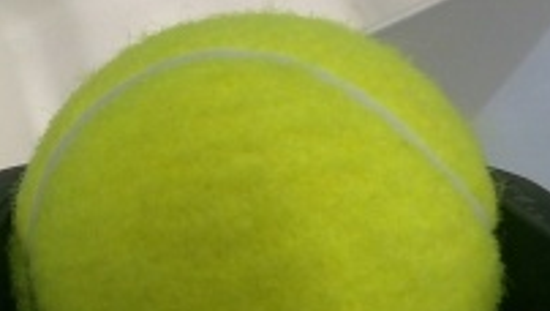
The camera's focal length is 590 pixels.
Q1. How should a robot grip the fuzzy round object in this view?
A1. Firmly, around its widest part

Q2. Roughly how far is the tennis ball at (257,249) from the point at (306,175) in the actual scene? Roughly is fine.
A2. 1 cm

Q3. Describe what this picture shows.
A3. A close-up of a bright yellow-green tennis ball with a pale curved seam, with dark shapes at both sides and a pale, blurry background.

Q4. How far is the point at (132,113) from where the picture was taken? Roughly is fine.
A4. 7 cm

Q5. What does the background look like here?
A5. It is plain and out of focus, with pale white and grey areas.

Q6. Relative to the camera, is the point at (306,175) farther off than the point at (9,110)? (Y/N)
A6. N

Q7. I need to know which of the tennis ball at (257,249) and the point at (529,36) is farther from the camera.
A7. the point at (529,36)

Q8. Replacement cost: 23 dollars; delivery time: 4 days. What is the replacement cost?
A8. 23 dollars

